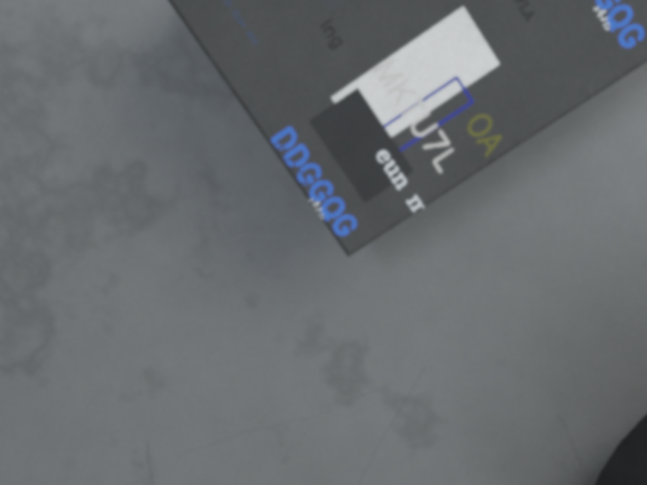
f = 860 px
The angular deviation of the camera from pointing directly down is 14 degrees.
